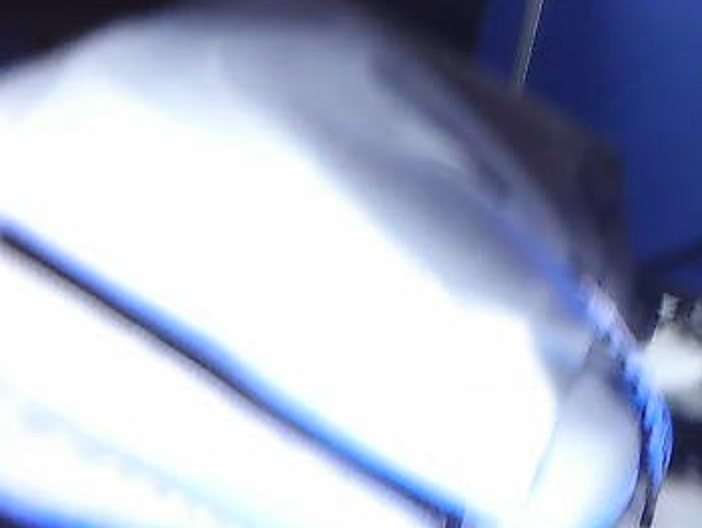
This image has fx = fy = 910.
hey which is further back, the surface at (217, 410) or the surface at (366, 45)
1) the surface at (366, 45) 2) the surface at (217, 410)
1) the surface at (366, 45)
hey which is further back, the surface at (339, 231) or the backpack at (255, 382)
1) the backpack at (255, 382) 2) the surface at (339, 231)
2) the surface at (339, 231)
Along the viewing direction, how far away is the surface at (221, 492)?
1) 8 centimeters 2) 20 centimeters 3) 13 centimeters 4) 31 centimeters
4) 31 centimeters
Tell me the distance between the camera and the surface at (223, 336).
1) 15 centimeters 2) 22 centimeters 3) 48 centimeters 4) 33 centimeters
4) 33 centimeters
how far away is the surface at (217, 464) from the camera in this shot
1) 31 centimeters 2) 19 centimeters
1) 31 centimeters
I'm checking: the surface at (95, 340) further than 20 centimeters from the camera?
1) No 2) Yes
2) Yes
